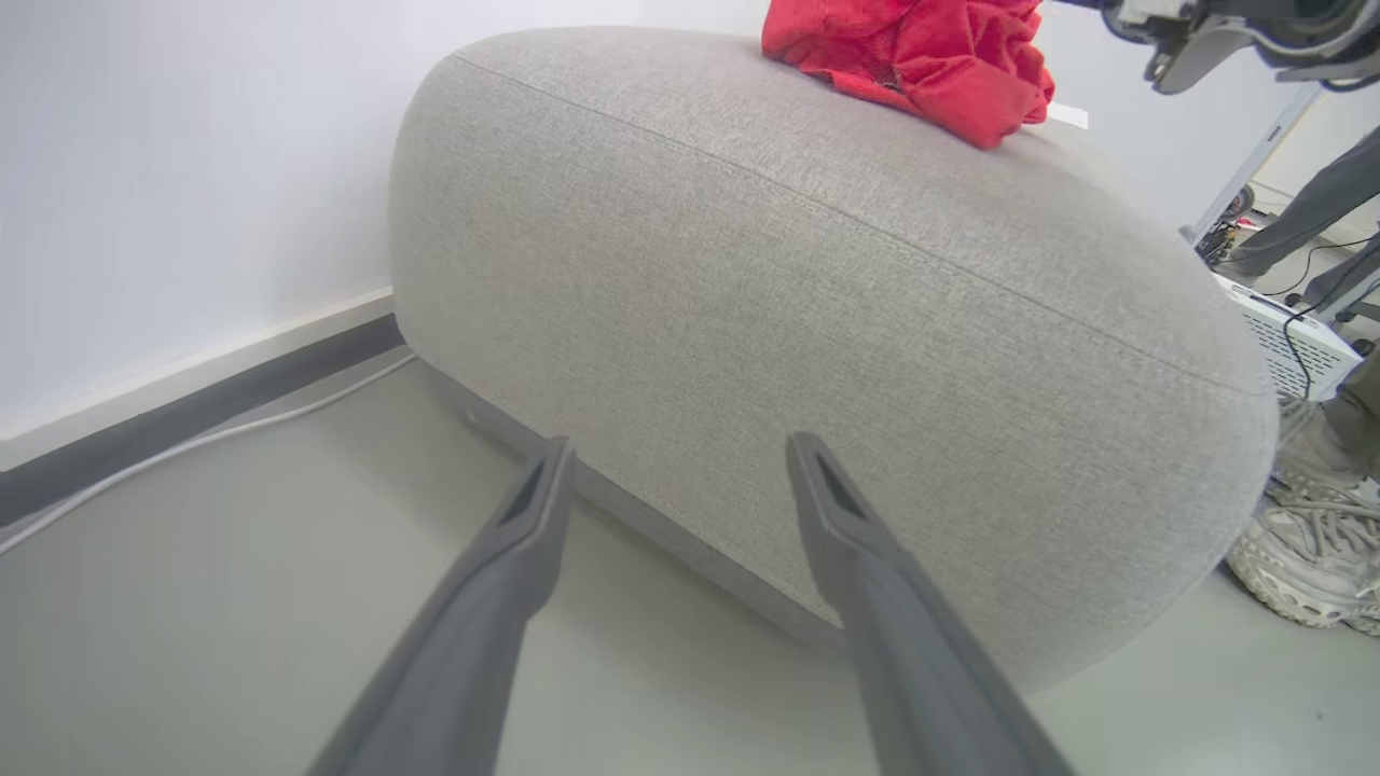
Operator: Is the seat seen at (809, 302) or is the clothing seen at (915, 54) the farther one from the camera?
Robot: the clothing
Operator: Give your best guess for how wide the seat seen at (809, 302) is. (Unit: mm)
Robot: approximately 302 millimeters
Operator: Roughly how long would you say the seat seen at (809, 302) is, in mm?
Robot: approximately 489 millimeters
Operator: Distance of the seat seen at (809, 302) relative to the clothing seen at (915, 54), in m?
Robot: approximately 0.187 meters
